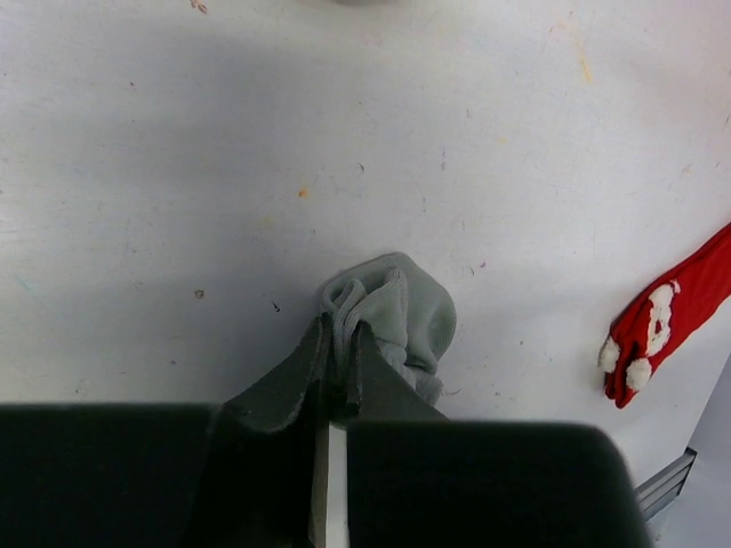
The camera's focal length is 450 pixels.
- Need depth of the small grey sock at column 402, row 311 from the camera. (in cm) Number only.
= 15.8
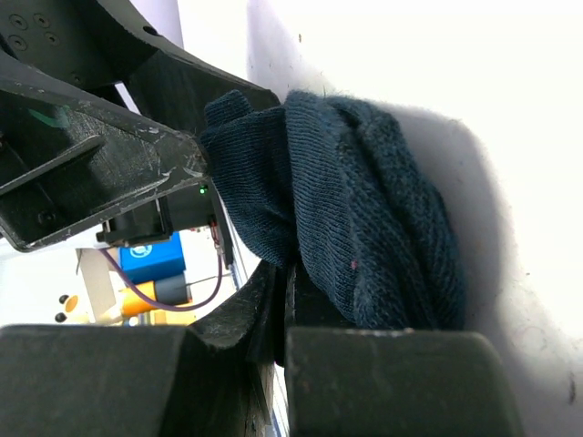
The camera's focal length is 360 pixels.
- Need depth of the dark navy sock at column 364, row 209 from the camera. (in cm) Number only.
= 7.2
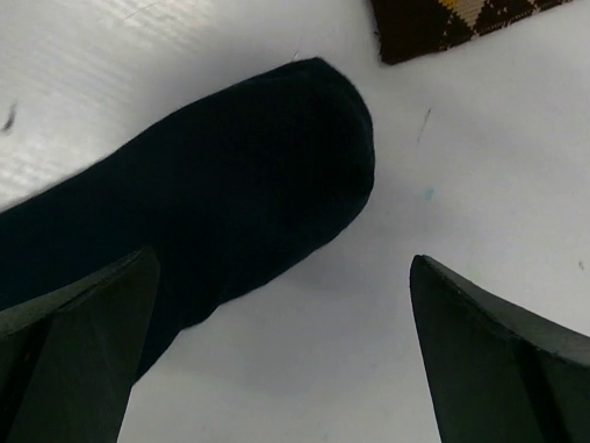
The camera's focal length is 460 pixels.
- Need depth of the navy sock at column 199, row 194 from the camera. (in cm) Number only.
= 17.9
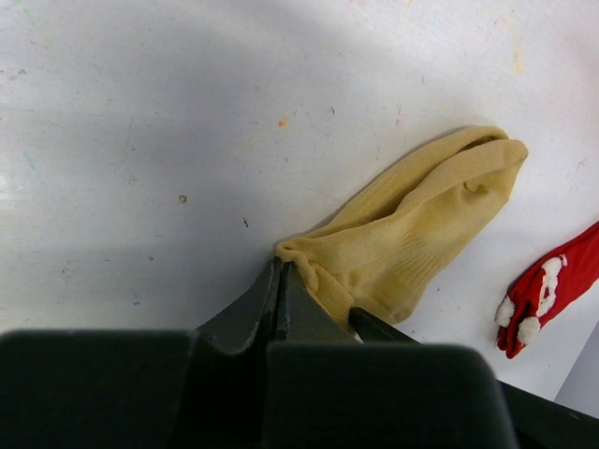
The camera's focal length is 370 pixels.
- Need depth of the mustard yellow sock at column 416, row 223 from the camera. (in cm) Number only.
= 17.4
